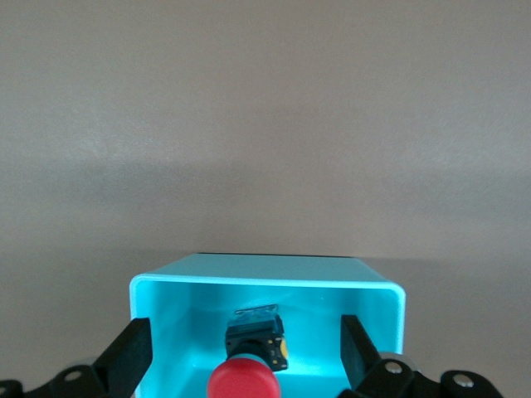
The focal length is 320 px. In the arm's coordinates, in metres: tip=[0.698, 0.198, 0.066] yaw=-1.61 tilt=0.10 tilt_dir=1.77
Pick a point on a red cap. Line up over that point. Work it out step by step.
Red cap: pixel (242, 381)
Spot straight below the gripper: (264, 275)
Error right in the picture ≈ -0.002 m
Error up in the picture ≈ -0.026 m
Picture right, in the arm's axes = (cos(yaw), sin(yaw)) = (cos(-1.61), sin(-1.61)) = (-0.039, -0.999)
Picture up, in the arm's axes = (-sin(yaw), cos(yaw)) = (0.999, -0.039)
Move = error right × picture right + error up × picture up = -0.002 × (-0.039, -0.999) + (-0.026) × (0.999, -0.039) = (-0.026, 0.003) m
Target = tip + move = (0.698, 0.198) + (-0.026, 0.003) = (0.672, 0.201) m
Length of the move = √((-0.026)² + 0.003²) = 0.026 m
Already lined up (within 0.02 m)? 0.026 ≥ 0.02, so no
